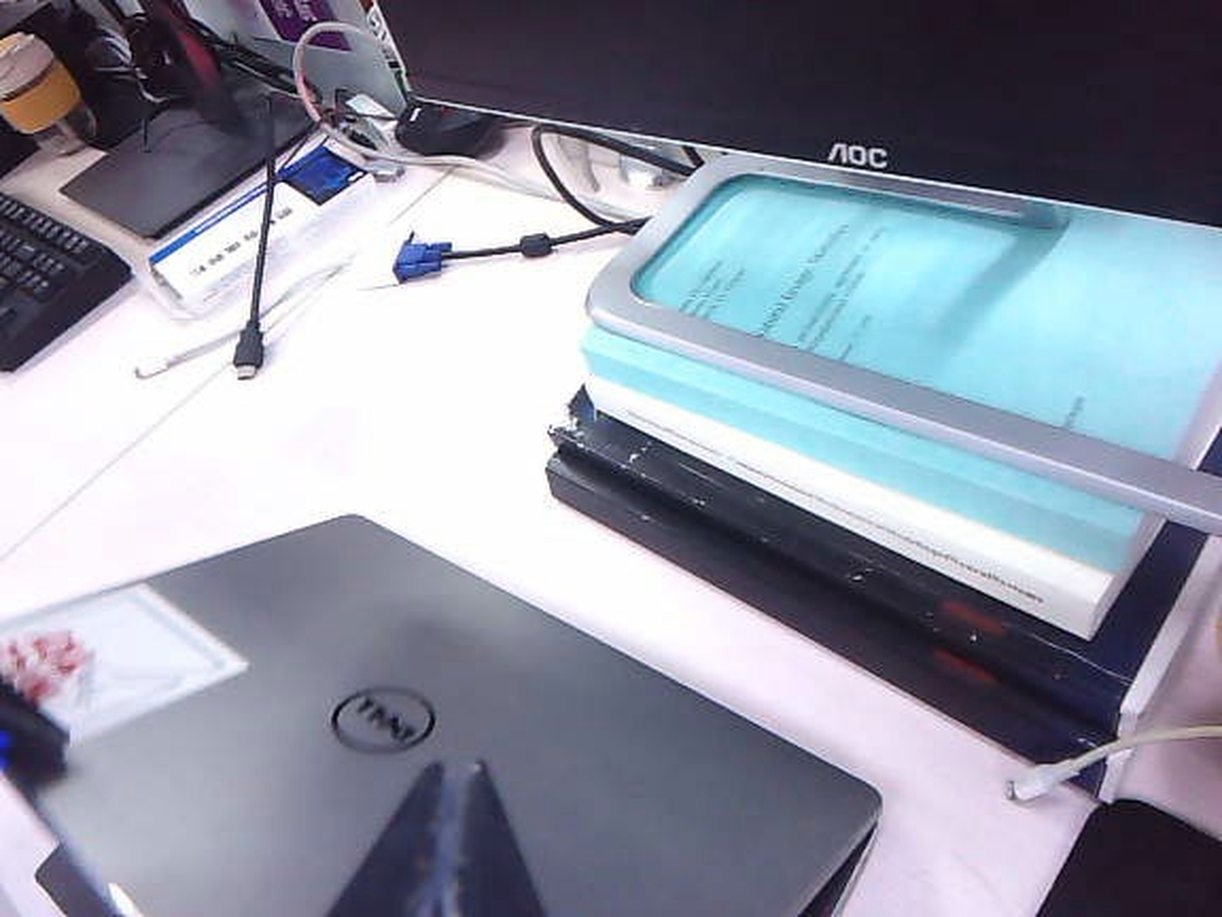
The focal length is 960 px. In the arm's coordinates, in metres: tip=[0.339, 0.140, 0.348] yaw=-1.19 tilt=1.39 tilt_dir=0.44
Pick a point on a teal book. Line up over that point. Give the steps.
Teal book: pixel (1078, 323)
Where the gripper would land: below the image
Gap right in the image ~ 0.163 m
Gap up in the image ~ 0.268 m
Image right, in the arm's axes = (cos(yaw), sin(yaw)) = (cos(-1.19), sin(-1.19)) = (0.372, -0.928)
Image up, in the arm's axes = (-sin(yaw), cos(yaw)) = (0.928, 0.372)
Move = gap right * image right + gap up * image up = 0.163 * (0.372, -0.928) + 0.268 * (0.928, 0.372) = (0.309, -0.052) m
New position = tip + move = (0.339, 0.140) + (0.309, -0.052) = (0.648, 0.088) m
Length of the move = sqrt(0.309**2 + (-0.052)**2) = 0.313 m
Lined up to begin with (within 0.02 m)? 0.313 >= 0.02, so no
